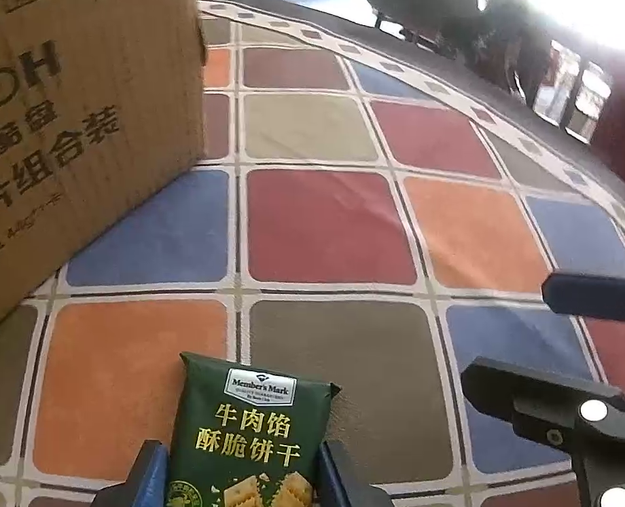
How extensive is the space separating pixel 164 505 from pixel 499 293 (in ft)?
0.503

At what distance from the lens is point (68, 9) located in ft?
0.300

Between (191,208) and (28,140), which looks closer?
(28,140)

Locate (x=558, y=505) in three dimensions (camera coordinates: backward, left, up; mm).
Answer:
(-114, -96, -83)

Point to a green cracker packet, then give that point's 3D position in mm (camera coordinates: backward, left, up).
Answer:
(246,496), at (-96, 16, -64)

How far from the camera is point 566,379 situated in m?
0.091

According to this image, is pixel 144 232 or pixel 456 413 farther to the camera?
pixel 144 232

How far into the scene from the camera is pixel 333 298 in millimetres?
156

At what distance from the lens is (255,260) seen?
16.2 centimetres

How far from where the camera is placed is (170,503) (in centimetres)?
9.3

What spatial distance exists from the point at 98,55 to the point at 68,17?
19 millimetres

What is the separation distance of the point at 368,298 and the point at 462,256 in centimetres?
5.3

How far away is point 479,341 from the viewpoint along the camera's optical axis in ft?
0.504

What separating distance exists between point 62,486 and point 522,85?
603 millimetres

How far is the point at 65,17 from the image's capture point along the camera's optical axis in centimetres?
9.2

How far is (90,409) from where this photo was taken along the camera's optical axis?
0.118 meters

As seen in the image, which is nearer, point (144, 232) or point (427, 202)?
point (144, 232)

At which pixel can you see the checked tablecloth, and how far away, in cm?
(314, 238), 17.3 cm

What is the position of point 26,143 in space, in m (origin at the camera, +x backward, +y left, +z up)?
(-0.106, 0.085, 0.040)
